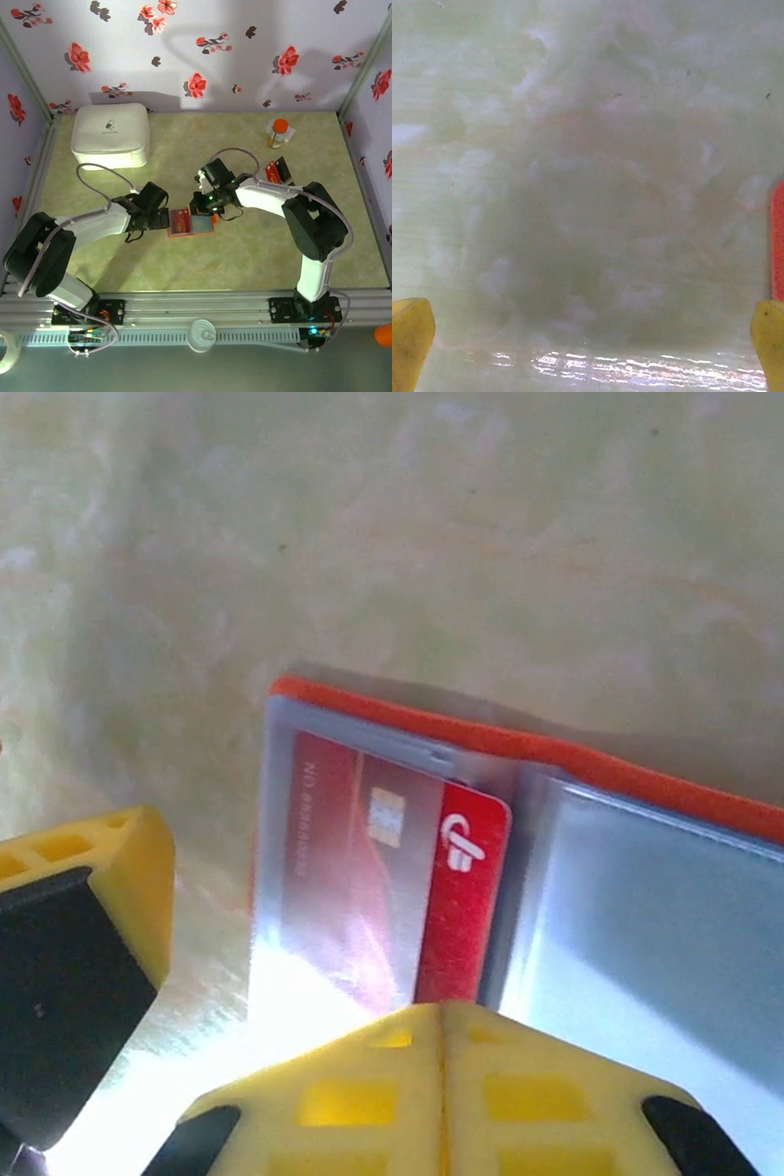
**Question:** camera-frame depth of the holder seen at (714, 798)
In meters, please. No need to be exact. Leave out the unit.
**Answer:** 0.10

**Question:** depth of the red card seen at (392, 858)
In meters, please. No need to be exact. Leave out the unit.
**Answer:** 0.14

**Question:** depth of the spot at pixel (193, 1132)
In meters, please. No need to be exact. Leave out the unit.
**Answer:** 0.06

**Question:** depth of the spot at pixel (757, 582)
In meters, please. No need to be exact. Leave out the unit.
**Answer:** 0.09

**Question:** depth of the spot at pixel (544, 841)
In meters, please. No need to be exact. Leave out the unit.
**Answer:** 0.11

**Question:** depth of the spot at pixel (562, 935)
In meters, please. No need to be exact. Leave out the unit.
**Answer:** 0.12

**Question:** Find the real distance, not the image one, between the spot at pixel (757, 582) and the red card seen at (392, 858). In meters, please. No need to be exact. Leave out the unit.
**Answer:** 0.08

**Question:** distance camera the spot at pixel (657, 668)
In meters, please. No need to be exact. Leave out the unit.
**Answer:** 0.10

